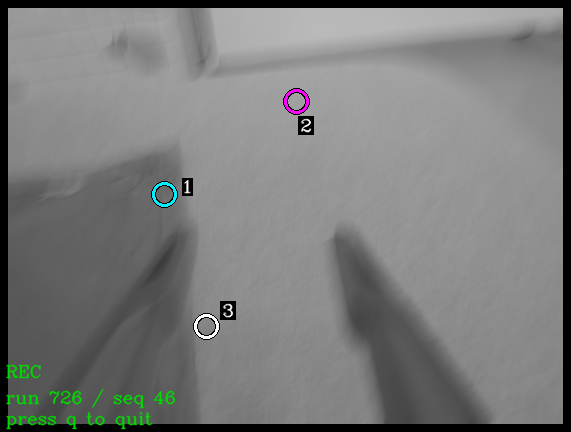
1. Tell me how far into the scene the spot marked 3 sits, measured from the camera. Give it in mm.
about 167 millimetres
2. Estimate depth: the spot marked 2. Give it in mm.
about 314 millimetres
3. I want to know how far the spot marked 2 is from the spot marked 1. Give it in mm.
about 157 millimetres
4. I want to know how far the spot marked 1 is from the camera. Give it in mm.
about 221 millimetres
